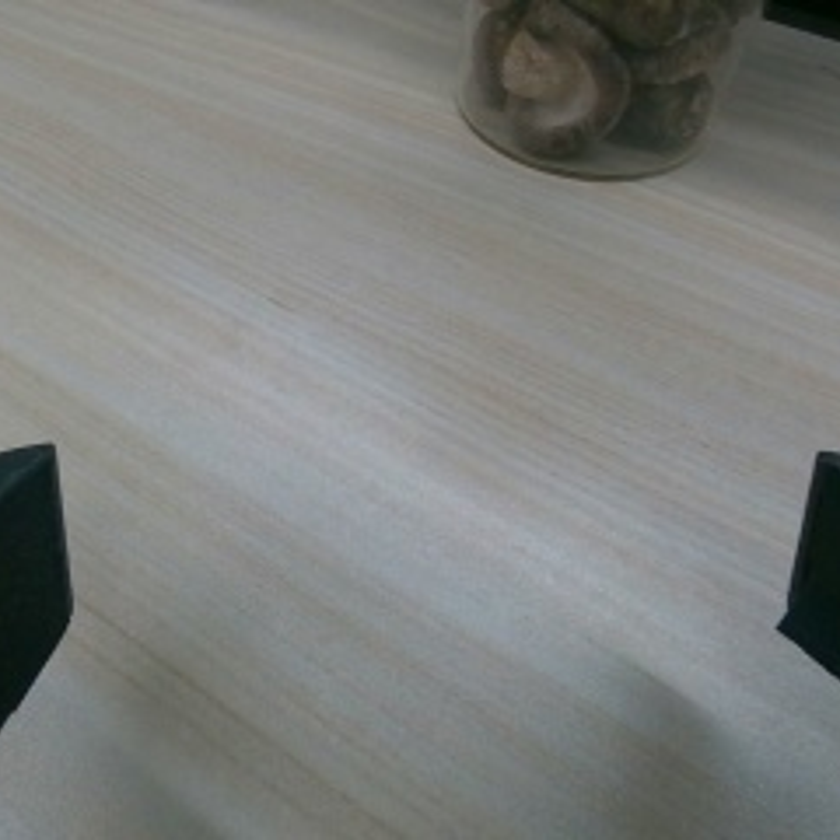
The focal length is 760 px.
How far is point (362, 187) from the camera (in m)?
0.17
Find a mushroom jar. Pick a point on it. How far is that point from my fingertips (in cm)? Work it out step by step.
Where the fingertips would meet: pixel (419, 478), depth ≈ 11.2 cm
Mushroom jar: pixel (593, 75), depth ≈ 16.2 cm
Forward = object depth - fingertip depth = 16.2 - 11.2 = 5.0 cm
Right of the fingertips ≈ 4.1 cm
Down from the fingertips ≈ -8.2 cm
Total distance = √(forward² + right² + down²) = √(5.0² + 4.1² + (-8.2)²) = 10.4 cm
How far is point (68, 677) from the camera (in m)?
0.11
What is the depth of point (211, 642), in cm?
11.1
